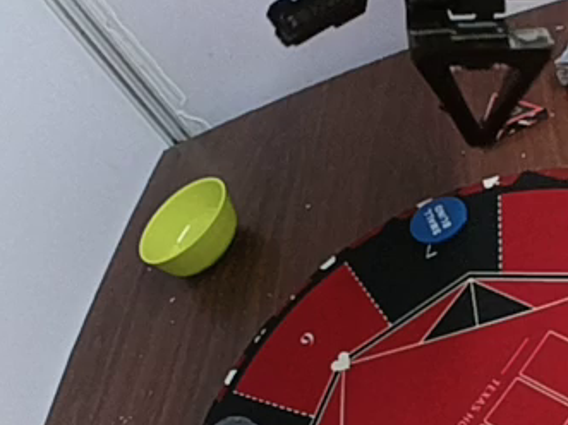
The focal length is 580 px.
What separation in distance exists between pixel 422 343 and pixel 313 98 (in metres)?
0.426

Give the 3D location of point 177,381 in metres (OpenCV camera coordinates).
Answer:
(-0.099, 0.150, 0.503)

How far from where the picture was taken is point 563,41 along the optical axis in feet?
1.761

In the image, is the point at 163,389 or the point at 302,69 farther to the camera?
the point at 302,69

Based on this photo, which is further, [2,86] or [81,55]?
[81,55]

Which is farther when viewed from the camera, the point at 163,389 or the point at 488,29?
the point at 163,389

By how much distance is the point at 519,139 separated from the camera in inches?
18.56

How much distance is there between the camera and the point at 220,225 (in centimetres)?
55.9

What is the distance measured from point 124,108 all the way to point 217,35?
184 mm

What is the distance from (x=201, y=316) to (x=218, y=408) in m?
0.120

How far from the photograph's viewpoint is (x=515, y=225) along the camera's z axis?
406 mm

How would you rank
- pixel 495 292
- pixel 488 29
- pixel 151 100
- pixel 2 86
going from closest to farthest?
1. pixel 488 29
2. pixel 495 292
3. pixel 2 86
4. pixel 151 100

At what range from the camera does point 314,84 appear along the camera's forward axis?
32.46 inches

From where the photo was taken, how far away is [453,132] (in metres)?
0.526

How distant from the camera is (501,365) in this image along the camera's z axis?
33.3 centimetres

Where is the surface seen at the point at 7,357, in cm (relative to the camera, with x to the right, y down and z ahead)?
(-31.5, 15.3, 58.8)

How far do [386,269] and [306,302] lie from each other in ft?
0.243

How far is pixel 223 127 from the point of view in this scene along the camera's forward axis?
0.822 metres

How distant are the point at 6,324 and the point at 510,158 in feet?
1.815

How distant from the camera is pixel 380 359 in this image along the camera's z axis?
391 mm

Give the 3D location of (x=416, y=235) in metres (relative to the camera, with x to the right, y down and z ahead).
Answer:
(0.105, 0.018, 0.453)

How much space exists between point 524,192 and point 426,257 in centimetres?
9.3

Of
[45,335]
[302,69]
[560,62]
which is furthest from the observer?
[302,69]
